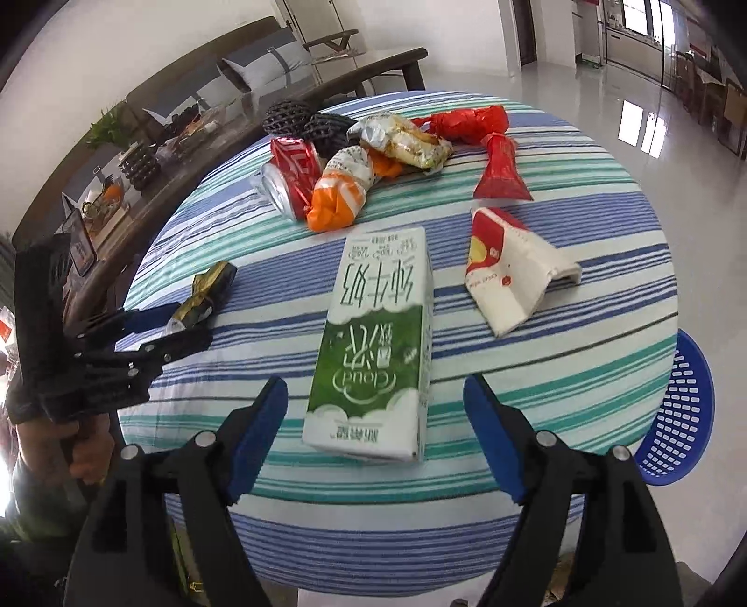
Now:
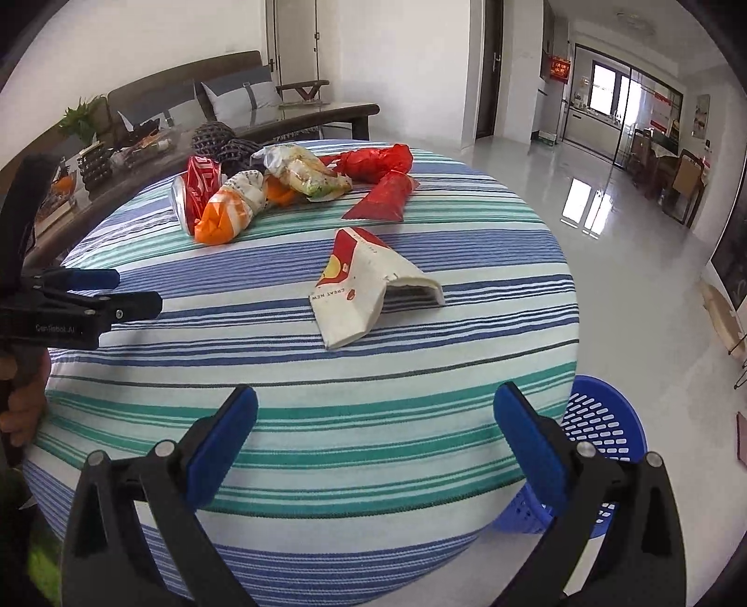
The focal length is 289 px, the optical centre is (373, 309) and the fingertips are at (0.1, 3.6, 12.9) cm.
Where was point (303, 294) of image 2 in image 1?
[456, 281]
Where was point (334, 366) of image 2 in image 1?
[505, 353]
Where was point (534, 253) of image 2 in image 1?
[637, 220]
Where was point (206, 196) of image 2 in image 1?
[304, 179]
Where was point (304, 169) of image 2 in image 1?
[413, 142]
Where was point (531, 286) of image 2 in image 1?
[640, 259]
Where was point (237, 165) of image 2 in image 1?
[332, 142]
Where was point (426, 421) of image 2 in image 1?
[583, 395]
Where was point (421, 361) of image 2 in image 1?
[572, 340]
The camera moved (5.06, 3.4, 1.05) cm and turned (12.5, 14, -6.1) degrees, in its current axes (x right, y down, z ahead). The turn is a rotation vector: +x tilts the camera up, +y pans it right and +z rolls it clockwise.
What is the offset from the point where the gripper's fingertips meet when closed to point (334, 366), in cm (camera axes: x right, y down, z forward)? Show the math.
Same point in image 1: (505, 353)
Lens distortion: too large to triangulate
Depth by eye ≈ 13.6 cm
Right of the camera = (x - centre x) * depth / focal length = (334 - 373) * 13.6 / 289 = -1.8 cm
Down from the camera = (y - centre y) * depth / focal length = (366 - 309) * 13.6 / 289 = 2.7 cm
From the fingertips = (right, down, depth) - fingertips = (-1.8, 2.7, 13.6) - (0.1, 3.6, 12.9) = (-1.9, -0.9, 0.7) cm
Between the fingers? maybe
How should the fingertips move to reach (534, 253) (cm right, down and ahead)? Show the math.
Same point in image 1: (637, 220)
Lens distortion: too large to triangulate
Depth by eye ≈ 21.1 cm
Right of the camera ≈ 13.5 cm
Down from the camera ≈ -4.7 cm
From the fingertips = (right, down, depth) - fingertips = (13.5, -4.7, 21.1) - (0.1, 3.6, 12.9) = (13.4, -8.3, 8.2) cm
Between the fingers? no
